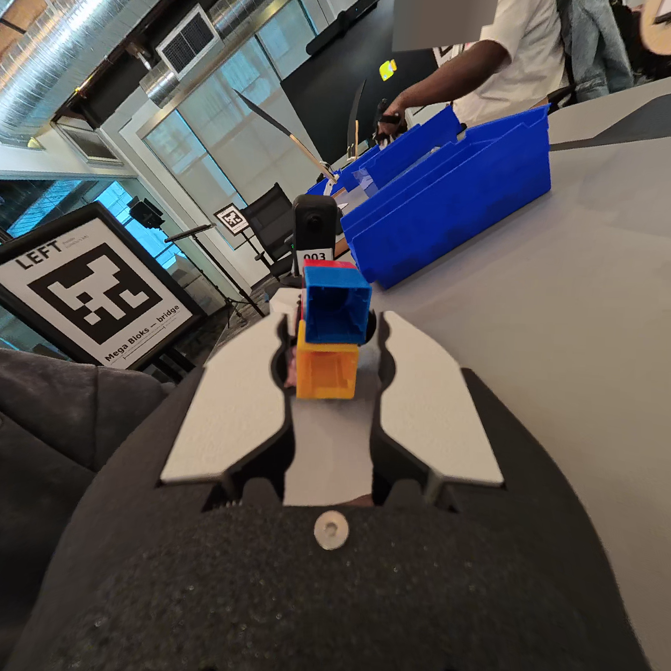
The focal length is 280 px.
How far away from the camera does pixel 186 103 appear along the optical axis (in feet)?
13.349

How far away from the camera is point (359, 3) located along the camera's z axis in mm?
2785

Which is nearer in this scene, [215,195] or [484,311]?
[484,311]

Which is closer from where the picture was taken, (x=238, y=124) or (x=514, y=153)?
(x=514, y=153)

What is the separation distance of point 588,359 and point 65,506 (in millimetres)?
509

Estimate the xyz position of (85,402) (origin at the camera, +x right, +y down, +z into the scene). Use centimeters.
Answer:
(-33.5, 9.0, 37.7)

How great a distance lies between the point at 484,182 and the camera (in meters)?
0.375

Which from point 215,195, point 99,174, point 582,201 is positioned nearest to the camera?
point 582,201

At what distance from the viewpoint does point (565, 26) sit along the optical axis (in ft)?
2.987

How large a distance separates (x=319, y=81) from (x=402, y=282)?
3.876m

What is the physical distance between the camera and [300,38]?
12.607 feet

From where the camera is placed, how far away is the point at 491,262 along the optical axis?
345 millimetres

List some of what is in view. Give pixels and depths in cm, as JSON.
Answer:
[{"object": "blue bin", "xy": [454, 217], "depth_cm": 39.7}, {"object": "grey table", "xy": [544, 363], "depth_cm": 21.0}, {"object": "orange block", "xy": [325, 371], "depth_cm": 15.7}, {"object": "blue block", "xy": [337, 313], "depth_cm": 16.4}]

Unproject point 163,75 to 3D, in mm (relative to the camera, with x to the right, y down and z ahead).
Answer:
(-2064, -3113, 3369)

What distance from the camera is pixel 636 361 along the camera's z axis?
0.177m

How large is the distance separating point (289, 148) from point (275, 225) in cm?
265.7

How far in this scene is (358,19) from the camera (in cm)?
290.6

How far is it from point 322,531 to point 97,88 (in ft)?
18.105
